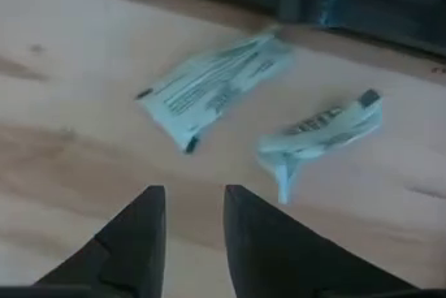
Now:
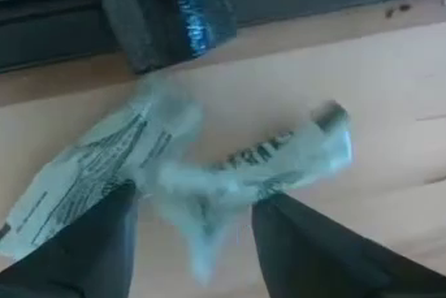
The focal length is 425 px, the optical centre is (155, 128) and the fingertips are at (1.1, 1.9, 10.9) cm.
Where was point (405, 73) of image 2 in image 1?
[428, 111]
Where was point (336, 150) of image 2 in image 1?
[370, 121]
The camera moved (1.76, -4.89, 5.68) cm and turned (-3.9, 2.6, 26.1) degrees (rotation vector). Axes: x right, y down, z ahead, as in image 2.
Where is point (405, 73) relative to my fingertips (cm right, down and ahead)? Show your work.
In image 1: (428, 111)
Lens distortion: small
Without the rotation = (428, 111) rotated by (3.9, -2.6, -26.1) degrees = (365, -29)
Parallax in y = -29 - 73 = -102 px
Pixels from centre = -29 - 128 = -157 px
Depth = (focal length × move down - pixels from centre × move ahead) / parallax = (425 × (-4.89) - (-157) × 5.68) / (-102) = (-2078.25 - (-891.76)) / (-102) = -1186.49 / (-102) = 11.6 cm
Right of the camera = (x - centre x) × depth / focal length = (405 - 155) × 11.6 / 425 = 6.8 cm
Down from the camera = (y - centre y) × depth / focal length = (73 - 128) × 11.6 / 425 = -1.5 cm
From the fingertips = (right, down, depth) - fingertips = (6.8, -1.5, 11.6) - (1.1, 1.9, 10.9) = (5.7, -3.4, 0.7) cm
Is that point where the fingertips would close? no
